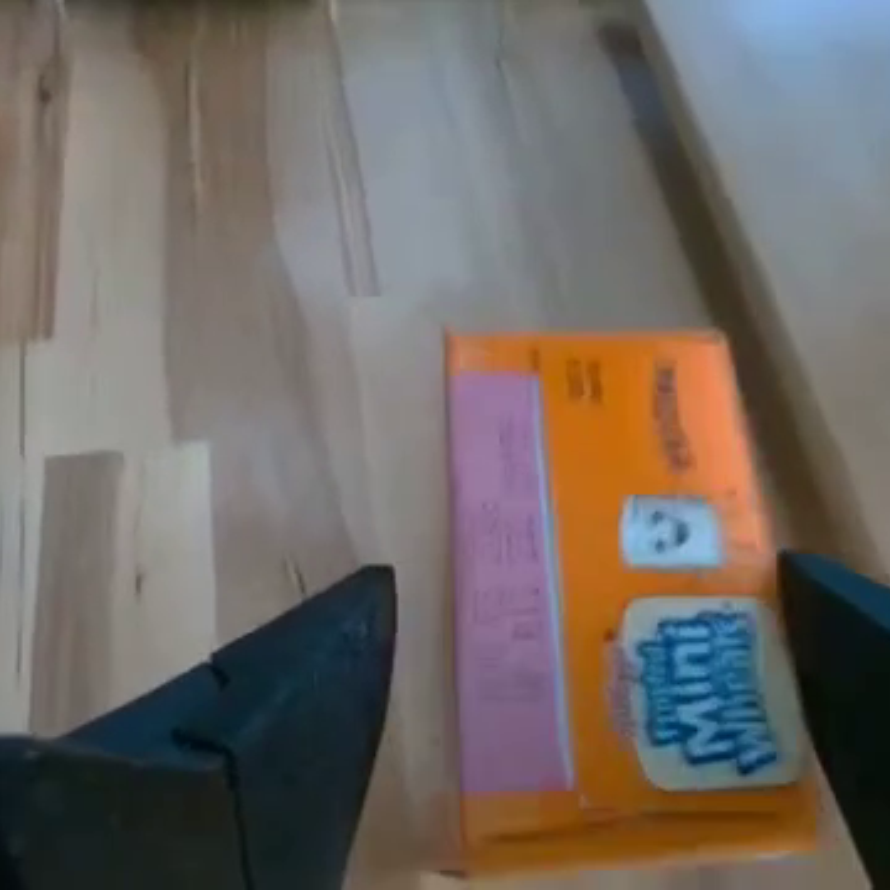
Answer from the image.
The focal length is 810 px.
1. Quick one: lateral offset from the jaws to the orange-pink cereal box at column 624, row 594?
right 0.3 cm
